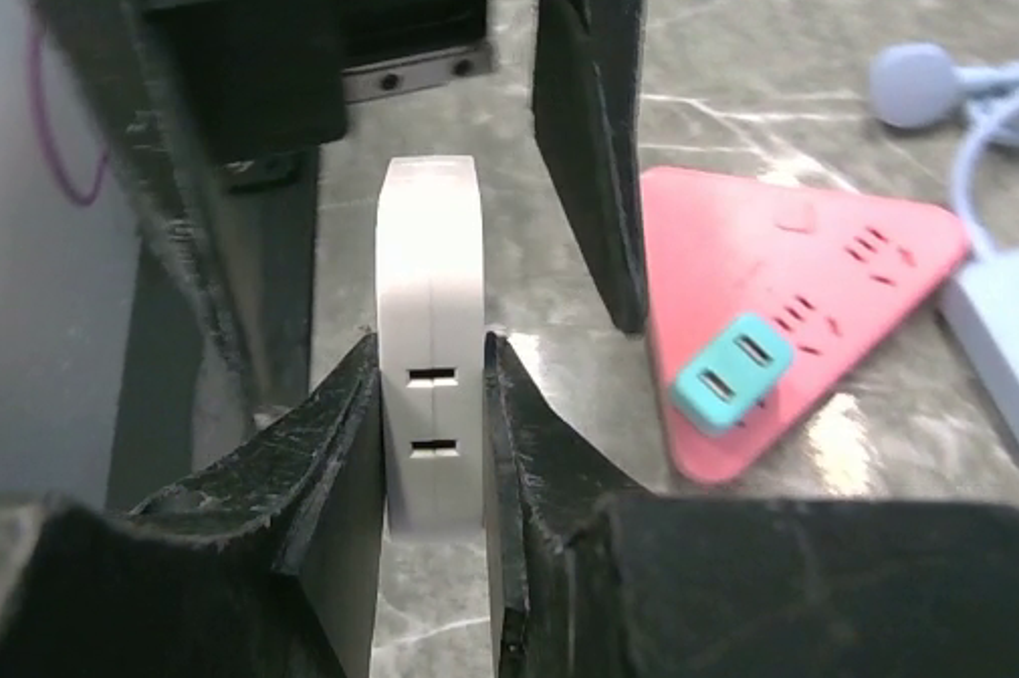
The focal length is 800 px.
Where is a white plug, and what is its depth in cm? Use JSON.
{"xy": [430, 269], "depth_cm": 12.0}
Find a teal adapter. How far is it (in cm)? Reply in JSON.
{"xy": [743, 362], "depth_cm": 27.8}
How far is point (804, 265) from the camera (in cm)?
32.7
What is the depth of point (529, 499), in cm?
7.7
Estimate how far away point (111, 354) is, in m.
0.47
